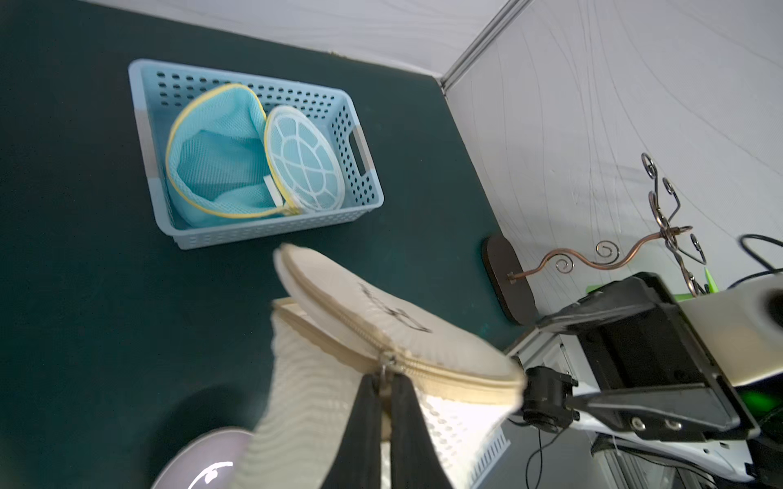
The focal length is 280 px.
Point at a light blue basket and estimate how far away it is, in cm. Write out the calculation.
Pixel: (164, 84)
Edge pixels: (142, 157), (359, 121)
Span in the image = √((359 − 142)² + (157 − 121)²) = 220 px
Actual span ≈ 30.0 cm
Distance = focal length × actual span ÷ span in the image = 280 × 30.0 ÷ 220 = 38.2 cm
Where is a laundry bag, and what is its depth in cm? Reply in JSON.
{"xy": [229, 129], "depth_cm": 38.6}
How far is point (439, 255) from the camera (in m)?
0.598
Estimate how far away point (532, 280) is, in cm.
75.0
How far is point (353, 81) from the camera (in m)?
0.630
